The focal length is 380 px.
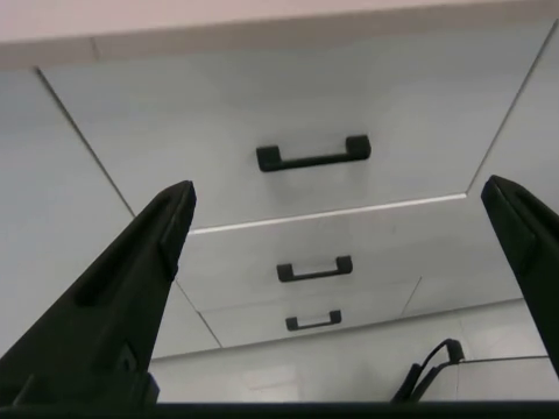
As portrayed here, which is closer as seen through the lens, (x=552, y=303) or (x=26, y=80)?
(x=552, y=303)

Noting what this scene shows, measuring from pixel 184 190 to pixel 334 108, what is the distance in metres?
0.19

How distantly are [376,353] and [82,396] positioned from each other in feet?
2.64

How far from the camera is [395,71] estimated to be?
0.27m

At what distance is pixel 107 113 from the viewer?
28.0 centimetres

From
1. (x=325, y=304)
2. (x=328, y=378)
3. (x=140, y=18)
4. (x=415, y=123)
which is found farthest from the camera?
(x=328, y=378)

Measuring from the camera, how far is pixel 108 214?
0.37 meters

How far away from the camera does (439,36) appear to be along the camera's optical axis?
0.819 ft

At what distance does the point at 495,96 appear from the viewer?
29.3 centimetres

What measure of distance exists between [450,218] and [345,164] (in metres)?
0.17

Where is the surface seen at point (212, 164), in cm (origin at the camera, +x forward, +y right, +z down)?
(32.7, -5.5, -3.8)

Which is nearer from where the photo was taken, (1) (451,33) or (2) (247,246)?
(1) (451,33)

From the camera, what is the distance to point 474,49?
0.26 meters

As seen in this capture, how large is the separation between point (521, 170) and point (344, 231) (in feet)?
0.63

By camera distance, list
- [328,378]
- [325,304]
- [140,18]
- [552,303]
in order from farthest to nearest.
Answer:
[328,378] → [325,304] → [140,18] → [552,303]

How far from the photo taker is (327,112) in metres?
0.29

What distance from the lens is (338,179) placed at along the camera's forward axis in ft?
1.17

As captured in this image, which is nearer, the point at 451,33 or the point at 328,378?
the point at 451,33

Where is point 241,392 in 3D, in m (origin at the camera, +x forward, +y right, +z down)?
(0.789, -0.076, 0.375)

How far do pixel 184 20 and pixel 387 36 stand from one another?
0.13m

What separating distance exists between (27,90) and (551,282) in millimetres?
301

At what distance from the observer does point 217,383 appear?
2.636 ft

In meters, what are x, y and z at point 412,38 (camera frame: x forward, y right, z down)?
(0.250, 0.089, -0.114)
